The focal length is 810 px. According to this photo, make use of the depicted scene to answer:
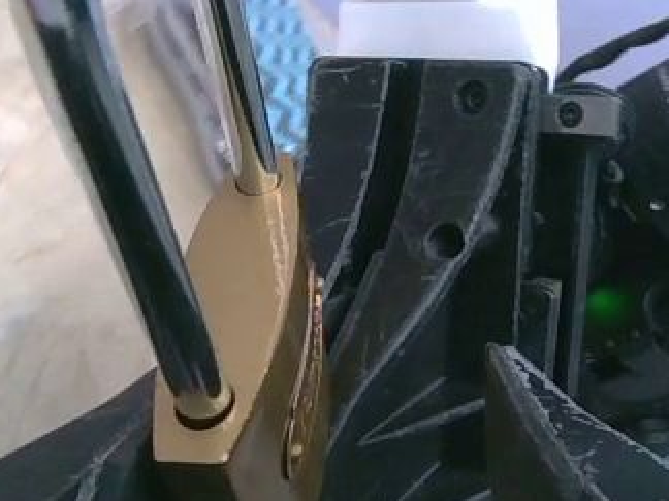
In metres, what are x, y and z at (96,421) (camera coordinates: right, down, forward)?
(-0.030, 0.022, 0.106)

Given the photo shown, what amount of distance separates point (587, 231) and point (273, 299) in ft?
0.36

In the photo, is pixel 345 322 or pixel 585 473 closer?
pixel 585 473

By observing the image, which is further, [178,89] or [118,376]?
[178,89]

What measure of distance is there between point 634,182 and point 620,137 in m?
0.07

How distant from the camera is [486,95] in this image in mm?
175

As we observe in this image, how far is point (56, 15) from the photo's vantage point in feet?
0.21

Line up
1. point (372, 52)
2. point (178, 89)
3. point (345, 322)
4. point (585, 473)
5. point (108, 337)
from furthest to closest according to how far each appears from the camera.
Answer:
point (178, 89) → point (108, 337) → point (372, 52) → point (345, 322) → point (585, 473)

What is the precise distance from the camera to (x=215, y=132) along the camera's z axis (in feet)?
1.45

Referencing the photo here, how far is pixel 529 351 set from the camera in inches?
7.27

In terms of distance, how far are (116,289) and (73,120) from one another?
0.998ft

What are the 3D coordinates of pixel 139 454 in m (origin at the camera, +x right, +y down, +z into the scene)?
(-0.023, 0.024, 0.098)

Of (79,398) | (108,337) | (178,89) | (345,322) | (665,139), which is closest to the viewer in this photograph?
(345,322)

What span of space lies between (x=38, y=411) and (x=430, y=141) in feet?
0.69

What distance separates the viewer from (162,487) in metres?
0.09

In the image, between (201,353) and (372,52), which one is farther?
(372,52)

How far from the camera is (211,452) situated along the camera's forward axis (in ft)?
0.32

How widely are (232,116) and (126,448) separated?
4.6 cm

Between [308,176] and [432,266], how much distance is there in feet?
0.13

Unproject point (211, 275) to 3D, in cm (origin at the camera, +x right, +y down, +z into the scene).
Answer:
(-1.7, 0.3, 11.5)

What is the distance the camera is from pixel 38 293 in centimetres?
33.8

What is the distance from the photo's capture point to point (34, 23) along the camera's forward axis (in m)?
0.07

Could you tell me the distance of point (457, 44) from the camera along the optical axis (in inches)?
7.81
